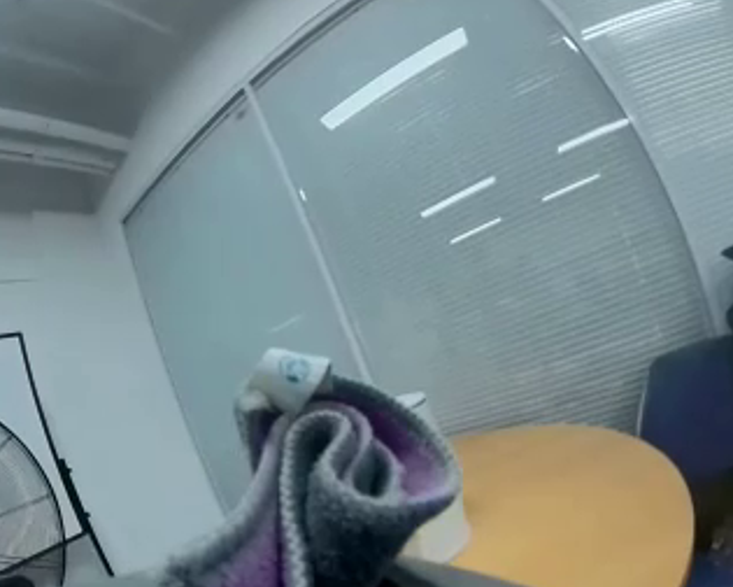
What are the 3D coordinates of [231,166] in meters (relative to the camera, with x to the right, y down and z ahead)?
(-0.597, -0.600, 1.542)

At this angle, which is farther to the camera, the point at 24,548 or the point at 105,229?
the point at 105,229

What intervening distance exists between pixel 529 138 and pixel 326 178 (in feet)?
2.318

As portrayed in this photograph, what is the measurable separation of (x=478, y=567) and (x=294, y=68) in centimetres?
175.5

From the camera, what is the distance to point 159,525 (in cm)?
131.8

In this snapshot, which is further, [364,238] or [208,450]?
[208,450]

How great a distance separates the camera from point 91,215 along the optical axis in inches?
76.32

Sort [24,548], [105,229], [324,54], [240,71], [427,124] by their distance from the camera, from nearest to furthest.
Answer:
[24,548] → [427,124] → [324,54] → [240,71] → [105,229]

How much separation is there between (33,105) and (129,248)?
1.235 metres

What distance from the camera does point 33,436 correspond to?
3.175ft

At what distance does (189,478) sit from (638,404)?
1988 millimetres

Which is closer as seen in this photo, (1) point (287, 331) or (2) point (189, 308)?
(1) point (287, 331)

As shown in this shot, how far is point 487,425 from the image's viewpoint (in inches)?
42.59

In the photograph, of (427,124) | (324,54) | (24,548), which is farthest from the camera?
(324,54)

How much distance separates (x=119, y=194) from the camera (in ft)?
6.284

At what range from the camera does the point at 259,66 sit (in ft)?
4.814

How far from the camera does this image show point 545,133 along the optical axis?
104.5 centimetres

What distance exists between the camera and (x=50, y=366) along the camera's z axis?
134.5cm

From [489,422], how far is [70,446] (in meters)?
1.871

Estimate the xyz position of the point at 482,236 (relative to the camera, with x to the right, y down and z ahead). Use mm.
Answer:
(364, -184, 1117)

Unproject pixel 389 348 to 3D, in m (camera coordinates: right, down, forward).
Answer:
(0.084, 0.189, 1.228)

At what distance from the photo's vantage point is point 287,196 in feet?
4.639

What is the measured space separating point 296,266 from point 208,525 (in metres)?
1.444
